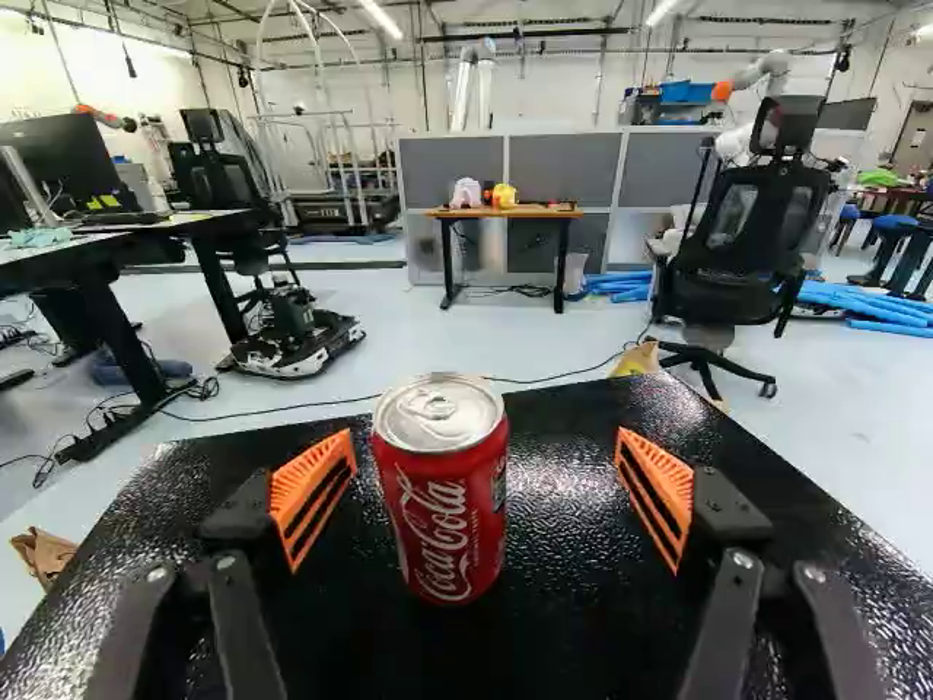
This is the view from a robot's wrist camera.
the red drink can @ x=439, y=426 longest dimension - 11.4 centimeters
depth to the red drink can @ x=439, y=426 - 13.8 centimeters
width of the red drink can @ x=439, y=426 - 5.2 centimeters
